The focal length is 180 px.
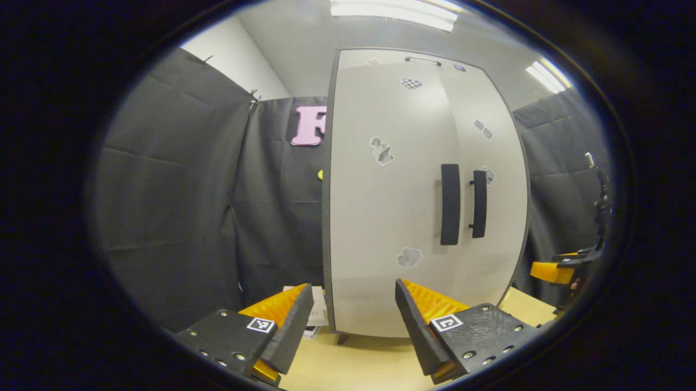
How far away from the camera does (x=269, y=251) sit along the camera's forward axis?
0.870 m

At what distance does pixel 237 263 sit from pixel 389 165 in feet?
3.385

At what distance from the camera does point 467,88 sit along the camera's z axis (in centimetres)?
26.9

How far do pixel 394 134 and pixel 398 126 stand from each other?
0.021m

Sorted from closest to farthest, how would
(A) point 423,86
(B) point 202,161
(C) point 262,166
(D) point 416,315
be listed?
(D) point 416,315 < (A) point 423,86 < (B) point 202,161 < (C) point 262,166

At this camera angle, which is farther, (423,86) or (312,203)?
(312,203)

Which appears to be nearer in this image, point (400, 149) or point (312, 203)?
point (400, 149)

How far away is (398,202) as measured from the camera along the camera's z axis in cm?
29.5

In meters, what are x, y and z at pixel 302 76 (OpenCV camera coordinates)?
(-0.755, -2.235, 2.089)

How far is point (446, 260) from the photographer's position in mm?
276

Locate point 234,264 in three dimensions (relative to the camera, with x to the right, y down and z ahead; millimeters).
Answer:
(-658, 437, 770)

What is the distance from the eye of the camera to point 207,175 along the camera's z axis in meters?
0.710

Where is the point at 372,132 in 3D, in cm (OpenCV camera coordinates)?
(4.6, -14.2, 30.6)

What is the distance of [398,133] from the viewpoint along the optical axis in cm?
29.7

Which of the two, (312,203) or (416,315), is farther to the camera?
(312,203)

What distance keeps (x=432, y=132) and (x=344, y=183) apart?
0.206 meters

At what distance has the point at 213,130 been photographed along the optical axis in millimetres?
736

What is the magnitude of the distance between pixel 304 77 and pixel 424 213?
9.965 ft

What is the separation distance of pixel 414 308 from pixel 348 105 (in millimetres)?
387

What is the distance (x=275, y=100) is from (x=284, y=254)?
1230 mm

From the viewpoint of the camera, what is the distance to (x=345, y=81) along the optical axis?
0.324m

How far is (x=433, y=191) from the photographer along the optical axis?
285 mm

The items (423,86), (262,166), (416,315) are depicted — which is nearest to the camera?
(416,315)
